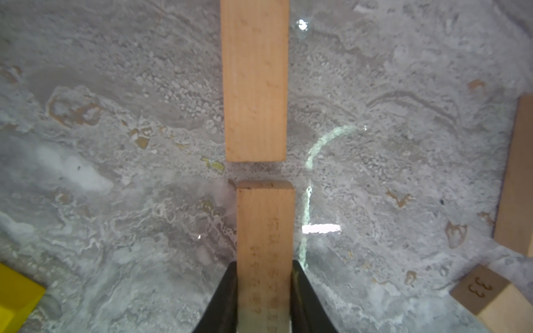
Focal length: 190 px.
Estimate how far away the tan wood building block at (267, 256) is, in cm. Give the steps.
True span ≈ 2.4 cm
Endpoints: (237, 256), (292, 256)
Apparent span = 292 − 237 = 55 px
Depth = focal length × true span / apparent span = 190 × 2.4 / 55 = 8.3 cm
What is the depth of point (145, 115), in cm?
8.3
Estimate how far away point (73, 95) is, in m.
0.079
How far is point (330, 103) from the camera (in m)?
0.087
